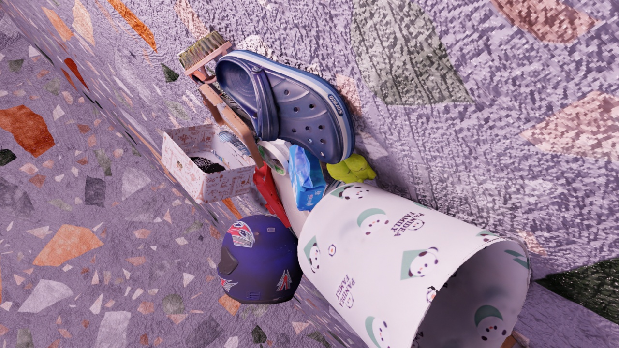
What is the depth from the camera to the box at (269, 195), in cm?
105.2
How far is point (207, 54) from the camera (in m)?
0.727
